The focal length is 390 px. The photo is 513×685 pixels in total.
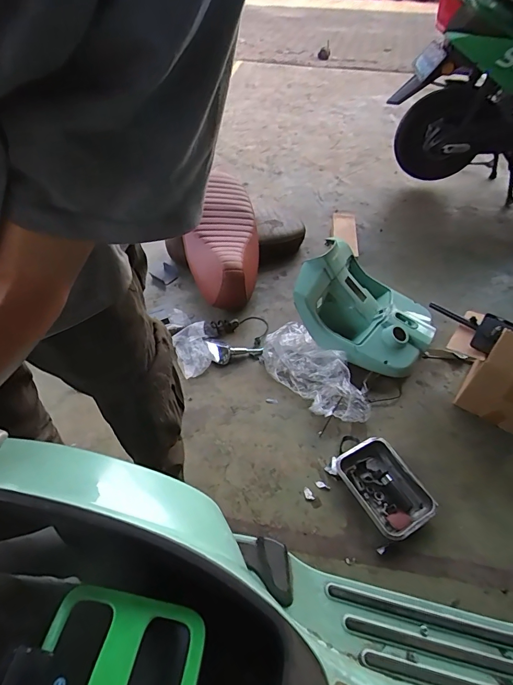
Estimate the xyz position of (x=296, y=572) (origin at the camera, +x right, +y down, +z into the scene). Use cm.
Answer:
(6.7, 38.6, 65.8)

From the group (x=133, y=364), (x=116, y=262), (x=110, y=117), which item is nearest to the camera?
(x=110, y=117)

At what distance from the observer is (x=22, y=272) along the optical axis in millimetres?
252

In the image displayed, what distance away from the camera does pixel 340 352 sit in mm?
1317

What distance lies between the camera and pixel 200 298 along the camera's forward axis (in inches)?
63.53

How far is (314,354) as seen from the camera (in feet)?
4.48

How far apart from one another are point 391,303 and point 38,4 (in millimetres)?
1436

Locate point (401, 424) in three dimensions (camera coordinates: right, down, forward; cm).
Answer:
(47.4, 26.7, 128.3)

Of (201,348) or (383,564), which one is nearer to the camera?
(383,564)

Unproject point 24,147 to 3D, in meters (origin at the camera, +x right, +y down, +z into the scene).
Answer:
(-0.113, -0.095, 0.191)

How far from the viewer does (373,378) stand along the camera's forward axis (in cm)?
134.3

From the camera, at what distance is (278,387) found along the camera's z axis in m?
1.35

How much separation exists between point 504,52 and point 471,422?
170.4 cm

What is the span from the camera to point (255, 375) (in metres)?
1.39

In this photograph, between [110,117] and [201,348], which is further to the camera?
[201,348]

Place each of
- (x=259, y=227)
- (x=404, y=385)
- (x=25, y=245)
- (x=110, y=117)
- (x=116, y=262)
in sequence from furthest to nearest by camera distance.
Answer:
(x=259, y=227) → (x=404, y=385) → (x=116, y=262) → (x=25, y=245) → (x=110, y=117)

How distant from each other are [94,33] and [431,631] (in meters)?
0.82

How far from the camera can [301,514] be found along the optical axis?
1.08 metres

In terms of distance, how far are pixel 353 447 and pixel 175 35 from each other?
3.756ft

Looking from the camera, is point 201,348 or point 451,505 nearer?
point 451,505

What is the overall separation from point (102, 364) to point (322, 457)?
31.87 inches

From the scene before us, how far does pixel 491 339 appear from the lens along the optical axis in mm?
1138

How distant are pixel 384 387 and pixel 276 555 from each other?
797 millimetres
